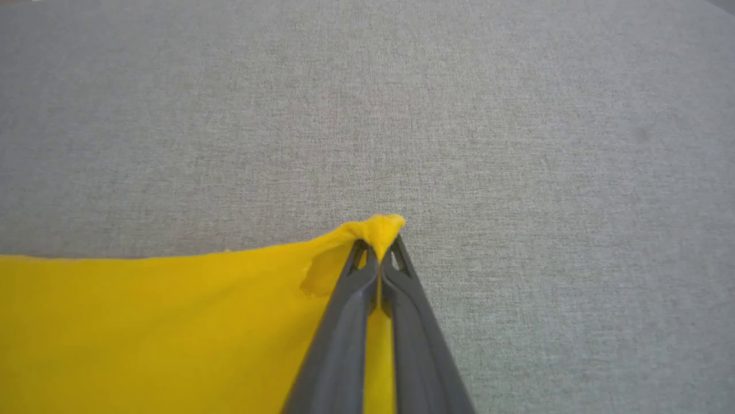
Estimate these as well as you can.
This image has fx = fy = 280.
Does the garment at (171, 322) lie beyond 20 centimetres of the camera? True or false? false
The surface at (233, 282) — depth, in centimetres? It's 12.2 centimetres away.
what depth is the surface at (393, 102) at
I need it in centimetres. Maybe 15.4 centimetres.
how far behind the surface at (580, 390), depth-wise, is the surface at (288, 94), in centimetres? Roughly 4.1 centimetres.
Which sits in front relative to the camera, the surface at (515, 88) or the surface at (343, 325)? The surface at (343, 325) is closer.
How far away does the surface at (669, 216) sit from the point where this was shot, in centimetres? Estimated at 13.8 centimetres.
